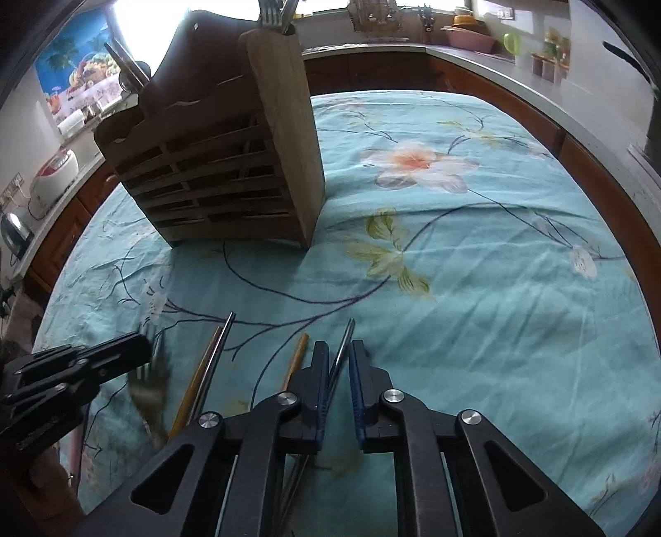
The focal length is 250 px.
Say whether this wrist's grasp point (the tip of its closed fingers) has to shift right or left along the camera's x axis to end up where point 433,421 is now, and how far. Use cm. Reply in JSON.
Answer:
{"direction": "right", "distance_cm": 3.1}

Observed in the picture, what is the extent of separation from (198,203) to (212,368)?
0.353 feet

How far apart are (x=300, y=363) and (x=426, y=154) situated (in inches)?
8.49

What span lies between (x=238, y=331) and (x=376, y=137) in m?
0.237

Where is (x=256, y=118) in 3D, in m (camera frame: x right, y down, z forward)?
(-0.036, -0.076, 0.095)

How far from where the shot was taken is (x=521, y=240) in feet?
0.468

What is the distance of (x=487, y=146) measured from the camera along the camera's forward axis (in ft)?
0.704

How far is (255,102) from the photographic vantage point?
0.088 meters

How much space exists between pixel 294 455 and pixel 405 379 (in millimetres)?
64

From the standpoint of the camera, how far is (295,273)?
158mm

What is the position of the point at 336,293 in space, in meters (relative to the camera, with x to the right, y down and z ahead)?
(0.000, 0.005, 0.145)

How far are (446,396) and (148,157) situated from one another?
0.220 meters

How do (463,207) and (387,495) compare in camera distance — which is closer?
(387,495)

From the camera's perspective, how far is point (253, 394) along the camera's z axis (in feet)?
0.388

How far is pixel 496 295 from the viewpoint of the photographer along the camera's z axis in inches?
4.97

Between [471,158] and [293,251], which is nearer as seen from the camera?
[293,251]

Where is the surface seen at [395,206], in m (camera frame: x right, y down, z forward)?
(0.043, -0.056, 0.176)

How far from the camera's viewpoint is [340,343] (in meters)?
0.128

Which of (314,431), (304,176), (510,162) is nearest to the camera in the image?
(314,431)

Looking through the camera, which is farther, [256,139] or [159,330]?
[159,330]

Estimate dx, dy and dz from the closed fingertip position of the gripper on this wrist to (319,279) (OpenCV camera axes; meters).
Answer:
(-0.011, -0.039, 0.024)

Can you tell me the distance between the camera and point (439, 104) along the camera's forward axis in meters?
0.296

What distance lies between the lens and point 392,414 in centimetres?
7.3

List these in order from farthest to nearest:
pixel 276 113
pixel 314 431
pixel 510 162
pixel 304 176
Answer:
pixel 510 162 → pixel 304 176 → pixel 276 113 → pixel 314 431

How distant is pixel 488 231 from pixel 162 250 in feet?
0.889

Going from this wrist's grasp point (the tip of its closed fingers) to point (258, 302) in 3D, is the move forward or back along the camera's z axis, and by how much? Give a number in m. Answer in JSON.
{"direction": "forward", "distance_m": 0.021}

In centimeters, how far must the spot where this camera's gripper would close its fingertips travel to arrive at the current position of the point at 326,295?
3.4
